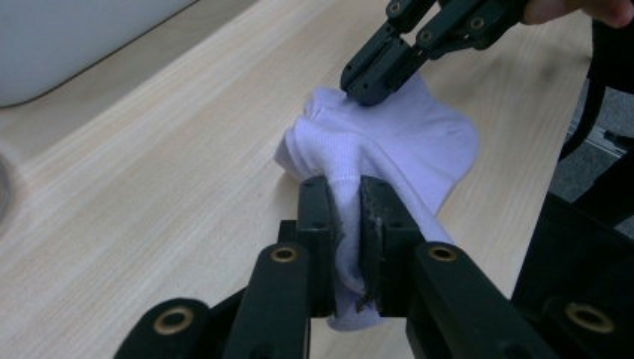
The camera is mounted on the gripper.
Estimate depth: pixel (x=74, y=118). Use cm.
Roughly 17.2 cm from the viewpoint.
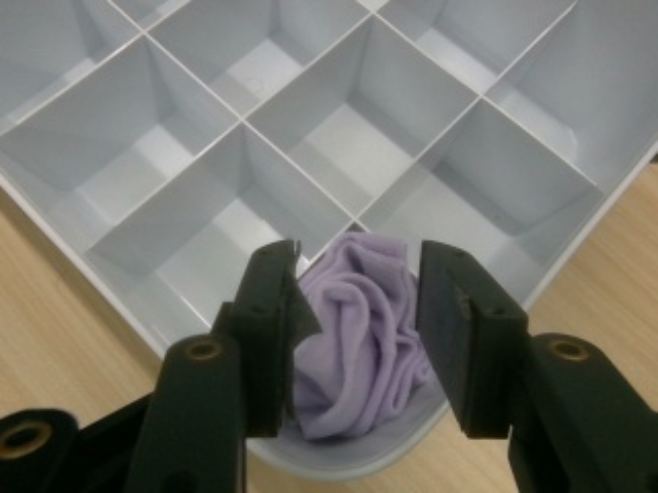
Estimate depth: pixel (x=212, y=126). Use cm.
Roughly 20.9 cm from the viewpoint.
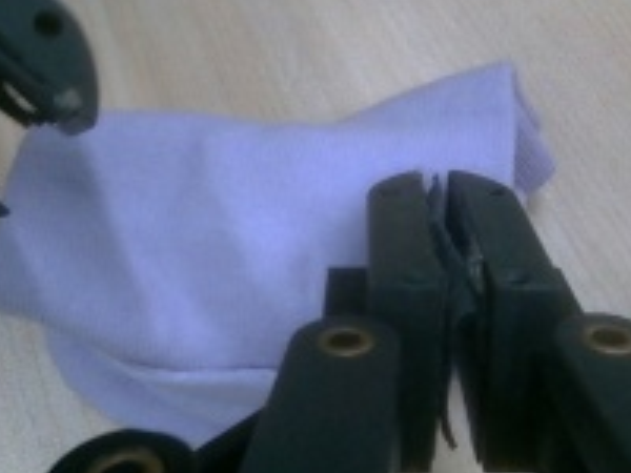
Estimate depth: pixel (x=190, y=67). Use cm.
Roughly 15.7 cm from the viewpoint.
